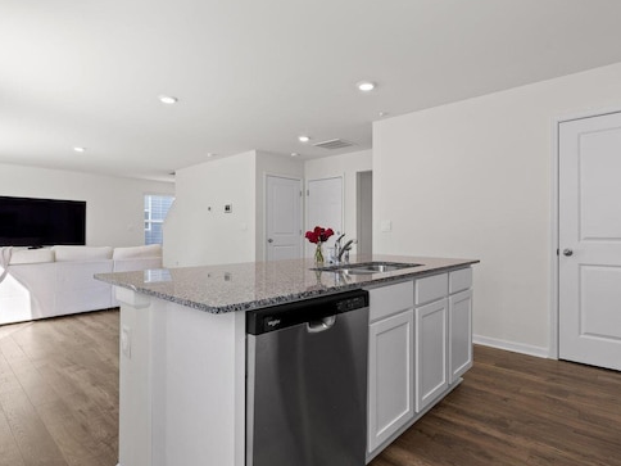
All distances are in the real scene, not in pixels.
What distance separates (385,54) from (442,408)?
248cm

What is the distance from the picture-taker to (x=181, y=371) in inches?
51.2

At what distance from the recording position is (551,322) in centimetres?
301

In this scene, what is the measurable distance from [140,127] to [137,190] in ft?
16.7

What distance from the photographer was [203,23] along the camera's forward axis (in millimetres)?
2358

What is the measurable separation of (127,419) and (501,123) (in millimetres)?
3578

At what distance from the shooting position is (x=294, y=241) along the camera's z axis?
644 cm

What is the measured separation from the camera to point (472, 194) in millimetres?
3479

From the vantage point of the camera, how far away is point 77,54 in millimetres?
2768

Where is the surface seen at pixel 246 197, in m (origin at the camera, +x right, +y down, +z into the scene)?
(-1.03, -0.59, 5.99)

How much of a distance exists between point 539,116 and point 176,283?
128 inches

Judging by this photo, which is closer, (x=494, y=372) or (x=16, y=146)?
(x=494, y=372)

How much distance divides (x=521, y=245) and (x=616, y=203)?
0.74 m

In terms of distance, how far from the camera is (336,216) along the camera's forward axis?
6.12 meters

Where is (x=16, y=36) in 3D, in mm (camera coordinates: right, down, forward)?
(-1986, -1326, 2532)

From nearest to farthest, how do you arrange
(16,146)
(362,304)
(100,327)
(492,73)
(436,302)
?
1. (362,304)
2. (436,302)
3. (492,73)
4. (100,327)
5. (16,146)

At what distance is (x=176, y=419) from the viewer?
132 centimetres

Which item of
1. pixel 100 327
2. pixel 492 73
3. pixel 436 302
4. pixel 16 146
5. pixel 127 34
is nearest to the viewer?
pixel 436 302

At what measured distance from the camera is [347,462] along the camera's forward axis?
1454 mm

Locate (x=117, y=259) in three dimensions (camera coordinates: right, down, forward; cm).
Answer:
(-258, 36, 495)

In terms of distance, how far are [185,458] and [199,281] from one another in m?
0.64

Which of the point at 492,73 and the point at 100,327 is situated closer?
the point at 492,73

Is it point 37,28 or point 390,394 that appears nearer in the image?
point 390,394
